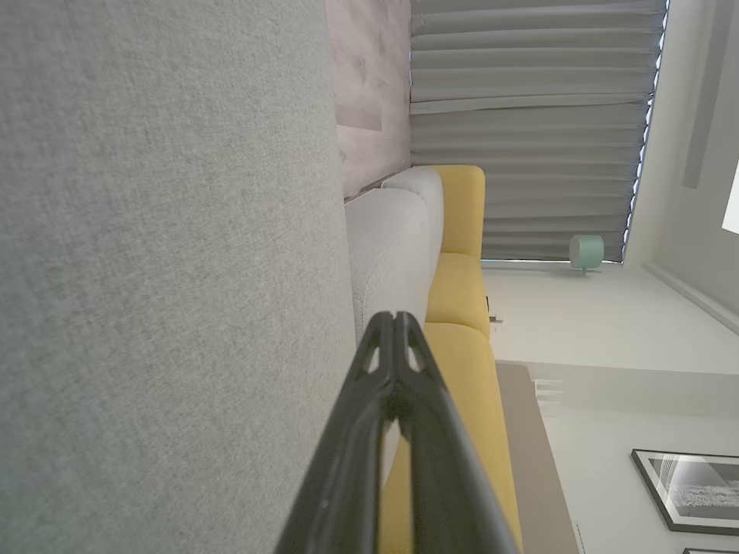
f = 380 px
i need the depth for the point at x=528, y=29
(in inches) The point at x=528, y=29 sits about 121.3 inches away.
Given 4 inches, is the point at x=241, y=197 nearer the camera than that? No
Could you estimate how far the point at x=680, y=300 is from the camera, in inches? Somewhere near 104.6 inches.
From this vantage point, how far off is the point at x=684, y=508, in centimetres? Around 133.8 centimetres.
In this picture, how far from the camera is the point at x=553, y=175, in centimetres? Roughly 340.1 centimetres from the viewpoint.
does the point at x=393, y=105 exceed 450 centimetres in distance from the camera No
